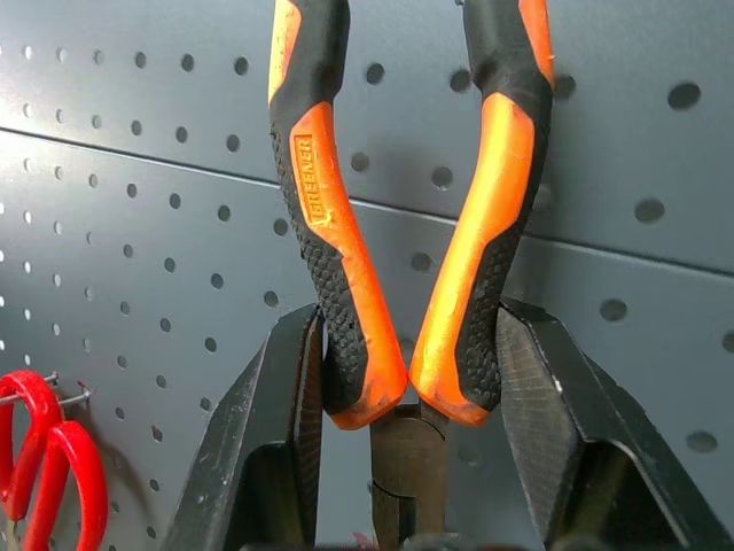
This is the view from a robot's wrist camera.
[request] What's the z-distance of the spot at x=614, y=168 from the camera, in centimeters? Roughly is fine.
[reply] Estimated at 10 centimeters.
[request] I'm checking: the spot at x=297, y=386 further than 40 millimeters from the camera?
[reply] yes
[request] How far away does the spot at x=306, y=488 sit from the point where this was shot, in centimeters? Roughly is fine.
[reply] Around 7 centimeters.
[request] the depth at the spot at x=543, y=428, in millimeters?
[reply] Depth: 71 millimeters.
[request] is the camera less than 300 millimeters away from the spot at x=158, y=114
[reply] yes
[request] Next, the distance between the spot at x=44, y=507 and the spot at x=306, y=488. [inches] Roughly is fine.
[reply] Around 8 inches.
